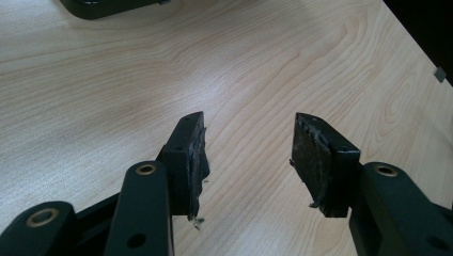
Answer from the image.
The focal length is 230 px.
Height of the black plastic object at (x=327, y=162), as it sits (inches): 3
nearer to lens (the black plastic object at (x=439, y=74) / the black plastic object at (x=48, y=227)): black plastic object at (x=48, y=227)
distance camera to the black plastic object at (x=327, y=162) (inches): 4
